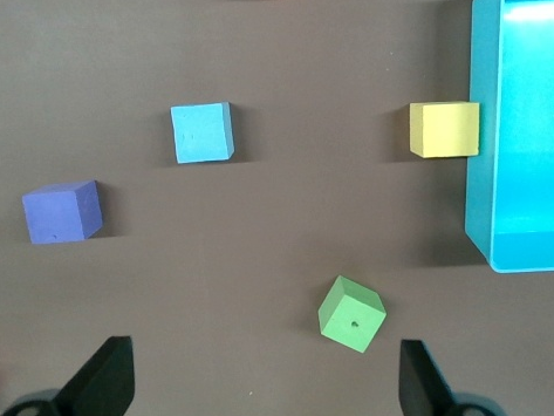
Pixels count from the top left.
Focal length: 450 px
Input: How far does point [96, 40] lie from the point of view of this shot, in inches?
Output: 21.2 inches
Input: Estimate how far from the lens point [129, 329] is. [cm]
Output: 63.7 centimetres
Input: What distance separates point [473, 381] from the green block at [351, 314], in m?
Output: 0.242 metres
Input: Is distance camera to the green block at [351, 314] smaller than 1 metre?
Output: yes
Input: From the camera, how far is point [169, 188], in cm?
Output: 58.4 centimetres
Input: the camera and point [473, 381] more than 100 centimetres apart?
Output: no
